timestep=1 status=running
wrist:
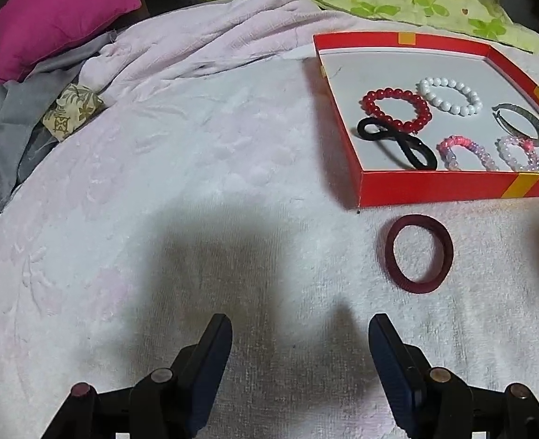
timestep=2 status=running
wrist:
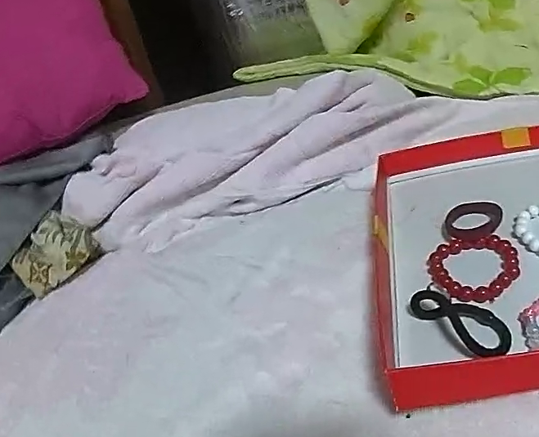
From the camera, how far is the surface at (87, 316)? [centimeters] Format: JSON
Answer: {"result_cm": 46.8}
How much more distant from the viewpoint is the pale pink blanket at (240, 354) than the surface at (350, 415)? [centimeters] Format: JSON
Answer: {"result_cm": 7.4}
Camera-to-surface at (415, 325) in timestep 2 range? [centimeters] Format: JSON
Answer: {"result_cm": 28.4}
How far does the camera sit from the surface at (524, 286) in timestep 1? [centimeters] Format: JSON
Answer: {"result_cm": 12.4}
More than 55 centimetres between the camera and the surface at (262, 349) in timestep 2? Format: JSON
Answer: {"result": false}
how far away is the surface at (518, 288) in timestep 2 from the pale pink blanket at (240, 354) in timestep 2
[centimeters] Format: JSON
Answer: {"result_cm": 18.5}
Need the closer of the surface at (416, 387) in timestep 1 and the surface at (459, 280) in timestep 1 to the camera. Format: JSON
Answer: {"result": "surface at (416, 387) in timestep 1"}
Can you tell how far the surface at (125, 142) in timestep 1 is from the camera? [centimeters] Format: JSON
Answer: {"result_cm": 29.7}
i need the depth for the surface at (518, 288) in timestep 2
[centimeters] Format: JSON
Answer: {"result_cm": 27.5}
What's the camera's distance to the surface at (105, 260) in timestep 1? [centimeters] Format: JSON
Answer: {"result_cm": 19.7}
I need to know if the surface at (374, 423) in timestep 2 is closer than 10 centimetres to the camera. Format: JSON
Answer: {"result": false}
